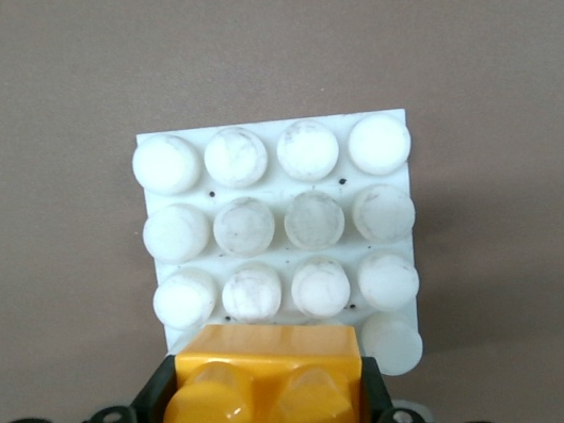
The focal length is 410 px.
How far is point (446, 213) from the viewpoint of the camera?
205mm

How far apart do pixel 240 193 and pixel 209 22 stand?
0.269ft

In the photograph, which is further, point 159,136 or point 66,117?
point 66,117

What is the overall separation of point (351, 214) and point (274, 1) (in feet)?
0.350

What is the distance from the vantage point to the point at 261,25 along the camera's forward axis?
0.647ft

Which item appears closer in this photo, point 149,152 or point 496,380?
point 149,152

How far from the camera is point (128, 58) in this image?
201 mm

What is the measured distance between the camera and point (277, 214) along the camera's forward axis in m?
0.198

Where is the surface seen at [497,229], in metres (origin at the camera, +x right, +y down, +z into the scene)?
(0.109, 0.009, 0.205)

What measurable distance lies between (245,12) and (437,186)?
4.94 inches

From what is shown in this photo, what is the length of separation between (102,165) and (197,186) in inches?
2.00

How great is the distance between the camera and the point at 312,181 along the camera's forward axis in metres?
0.192

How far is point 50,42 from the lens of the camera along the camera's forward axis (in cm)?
20.1

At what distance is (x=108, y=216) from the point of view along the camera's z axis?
0.211 meters

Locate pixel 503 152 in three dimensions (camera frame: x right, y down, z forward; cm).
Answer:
(11.0, -2.9, 20.0)

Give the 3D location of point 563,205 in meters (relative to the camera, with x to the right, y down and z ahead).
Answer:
(0.142, -0.003, 0.202)

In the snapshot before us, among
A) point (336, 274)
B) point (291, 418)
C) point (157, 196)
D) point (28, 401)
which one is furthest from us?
point (28, 401)

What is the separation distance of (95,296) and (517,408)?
0.234 m

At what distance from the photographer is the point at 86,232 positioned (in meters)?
0.212

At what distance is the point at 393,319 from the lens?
19.2cm

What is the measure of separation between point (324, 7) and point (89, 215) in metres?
0.154

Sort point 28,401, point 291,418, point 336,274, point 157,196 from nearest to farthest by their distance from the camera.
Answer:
point 291,418, point 336,274, point 157,196, point 28,401

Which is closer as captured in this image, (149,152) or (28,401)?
(149,152)
